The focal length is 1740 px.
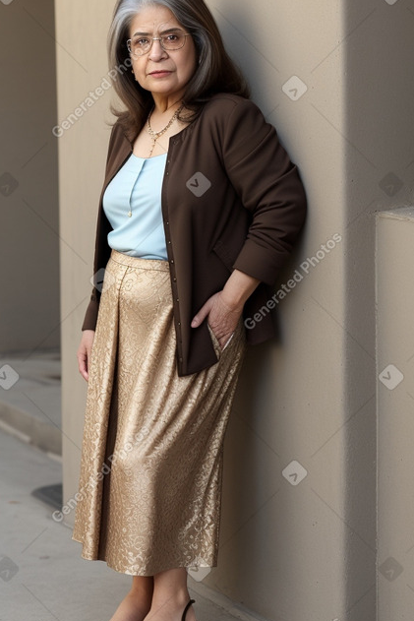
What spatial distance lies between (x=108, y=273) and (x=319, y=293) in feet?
2.17

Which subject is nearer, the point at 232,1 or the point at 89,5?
the point at 232,1

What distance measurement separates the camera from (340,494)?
14.3 ft

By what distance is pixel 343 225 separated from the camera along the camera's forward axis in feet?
13.8

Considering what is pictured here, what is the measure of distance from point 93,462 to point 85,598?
0.88 meters

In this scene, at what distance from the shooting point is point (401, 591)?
4.31 meters

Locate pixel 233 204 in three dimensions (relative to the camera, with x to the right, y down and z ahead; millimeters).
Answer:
(68, -273, 4484)

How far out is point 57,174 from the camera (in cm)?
1024

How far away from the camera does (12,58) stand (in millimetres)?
9960

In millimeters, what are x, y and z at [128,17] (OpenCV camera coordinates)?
(-203, -755, 4487)

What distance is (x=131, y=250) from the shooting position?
15.0 feet

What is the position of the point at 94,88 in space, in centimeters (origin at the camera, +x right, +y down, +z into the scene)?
(-39, -76, 598)

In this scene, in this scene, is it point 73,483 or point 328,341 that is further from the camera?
point 73,483

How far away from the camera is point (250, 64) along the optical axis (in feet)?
15.4

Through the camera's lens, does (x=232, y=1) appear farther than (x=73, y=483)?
No

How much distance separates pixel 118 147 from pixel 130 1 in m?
0.50

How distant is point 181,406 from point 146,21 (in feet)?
3.24

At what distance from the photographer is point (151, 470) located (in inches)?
174

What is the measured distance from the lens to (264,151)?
14.3ft

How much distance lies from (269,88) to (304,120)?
0.24 metres

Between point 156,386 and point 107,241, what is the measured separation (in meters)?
0.60
